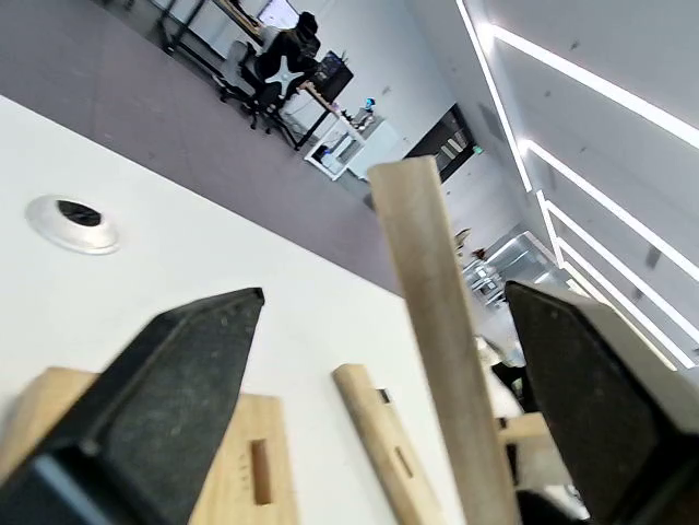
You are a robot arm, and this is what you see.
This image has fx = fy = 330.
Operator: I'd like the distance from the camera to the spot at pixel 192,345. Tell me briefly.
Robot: 2.6 inches or so.
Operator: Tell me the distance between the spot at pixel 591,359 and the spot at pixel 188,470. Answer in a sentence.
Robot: It's about 3.1 inches.
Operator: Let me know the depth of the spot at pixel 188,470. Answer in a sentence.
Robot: The depth is 2.5 inches.
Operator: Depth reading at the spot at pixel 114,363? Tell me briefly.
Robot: Roughly 2.2 inches.
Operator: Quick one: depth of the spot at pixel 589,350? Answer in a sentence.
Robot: The spot at pixel 589,350 sits about 2.4 inches away.
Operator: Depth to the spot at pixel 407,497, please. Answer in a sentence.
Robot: The depth is 12.2 inches.
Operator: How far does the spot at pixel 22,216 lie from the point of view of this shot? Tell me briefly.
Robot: Somewhere near 9.3 inches.
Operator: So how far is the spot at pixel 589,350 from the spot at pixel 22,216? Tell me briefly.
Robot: Just about 13.5 inches.
